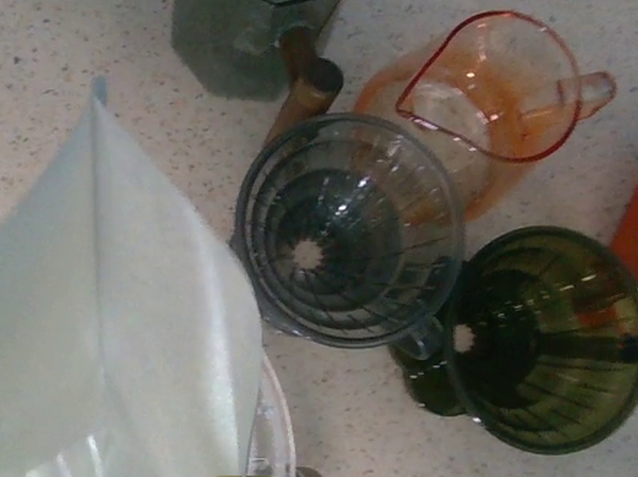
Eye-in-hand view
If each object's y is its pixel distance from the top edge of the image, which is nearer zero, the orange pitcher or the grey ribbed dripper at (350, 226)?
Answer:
the orange pitcher
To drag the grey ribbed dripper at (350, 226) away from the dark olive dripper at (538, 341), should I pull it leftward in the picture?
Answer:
yes
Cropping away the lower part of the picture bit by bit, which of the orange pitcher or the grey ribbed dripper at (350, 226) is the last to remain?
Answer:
the orange pitcher
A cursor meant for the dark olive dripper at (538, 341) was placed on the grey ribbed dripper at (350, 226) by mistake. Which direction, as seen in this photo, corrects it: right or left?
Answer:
right
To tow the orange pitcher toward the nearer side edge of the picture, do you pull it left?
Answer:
no
